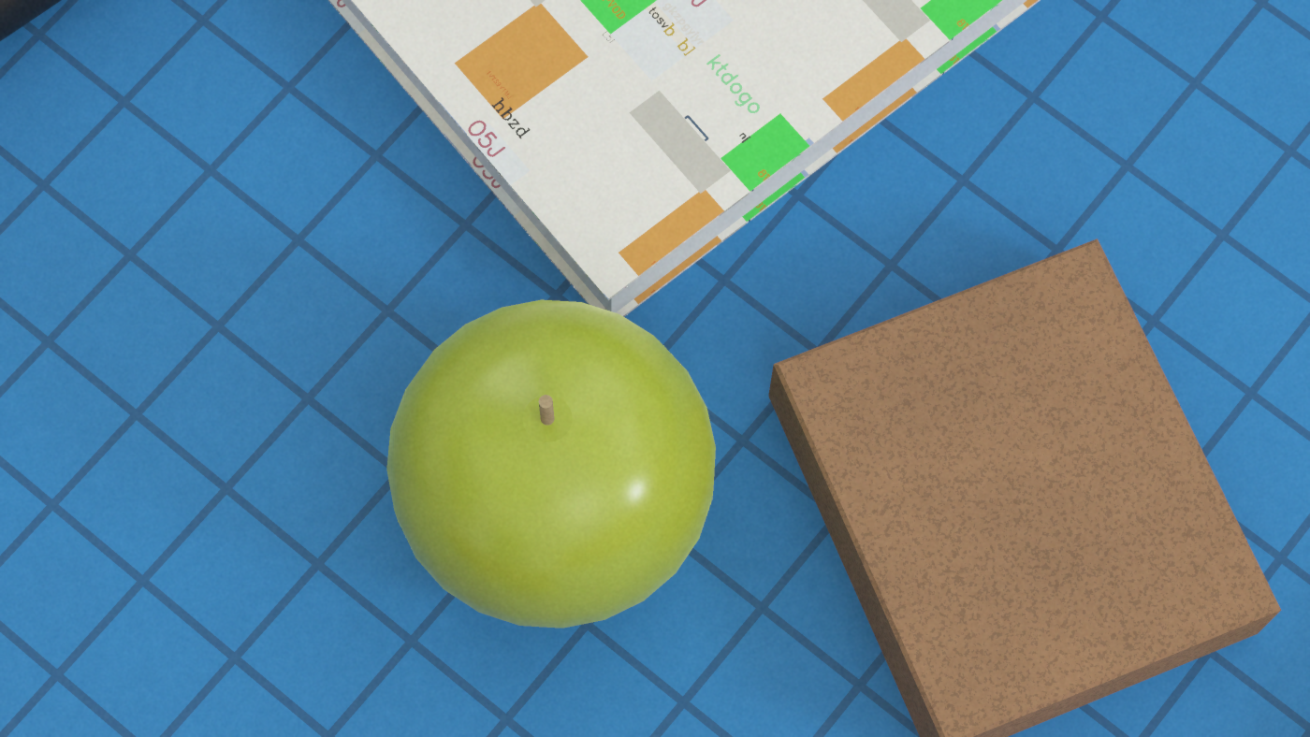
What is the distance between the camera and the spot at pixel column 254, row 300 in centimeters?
54.7cm
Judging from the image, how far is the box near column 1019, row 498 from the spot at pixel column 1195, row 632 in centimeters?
4.2cm
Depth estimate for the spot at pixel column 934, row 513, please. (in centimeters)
51.1cm
